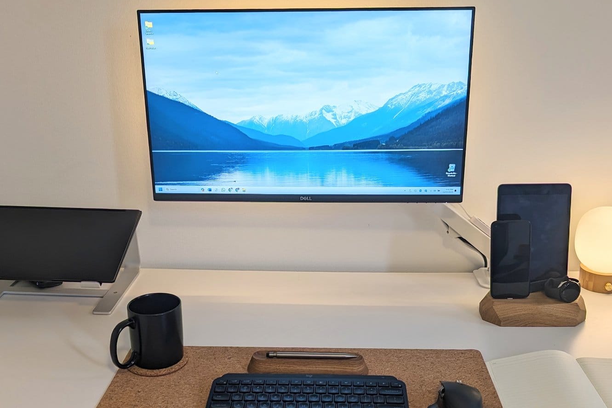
Operator: What is the range offset of the dell monitor at (308,104) behind the wireless keyboard at (308,405)? Give it in metres.
Robot: Approximately 0.32 metres.
Operator: What is the range offset of pixel (176,20) behind the cork desk mat at (180,402)? Give it in metres.
Robot: Approximately 0.24 metres.
Operator: What is the range offset of pixel (395,120) behind pixel (139,364)? Give it in metres.
Robot: Approximately 0.21 metres.
Operator: What is the range offset of pixel (414,141) behind the open notebook at (603,400)? Give it in metres.
Robot: Approximately 0.31 metres.
Operator: How far off is the wireless keyboard at (308,405) from the dell monitor at (308,104)? Give it in metres.
Robot: About 0.58 metres apart.
